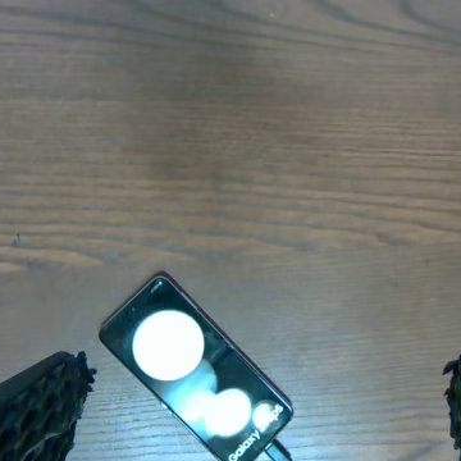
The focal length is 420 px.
Operator: would 9.9 inches of forward travel leave the gripper short of the phone at pixel <161, 337>
Robot: No.
Operator: Exercise: find the lateral displacement from the fingertips to the phone at pixel <161, 337>.
Robot: 3 inches left.
